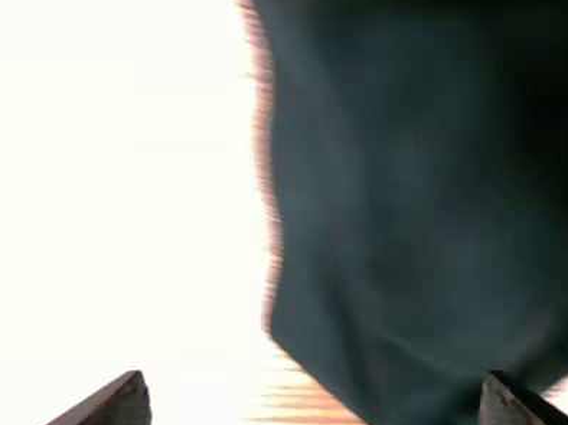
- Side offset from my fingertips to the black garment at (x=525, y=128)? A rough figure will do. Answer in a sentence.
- Taken left-right from the claw, the black garment at (x=525, y=128) is located 3in to the right.
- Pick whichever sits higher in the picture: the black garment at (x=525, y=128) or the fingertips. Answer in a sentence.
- In the picture, the black garment at (x=525, y=128) appears higher than the fingertips.
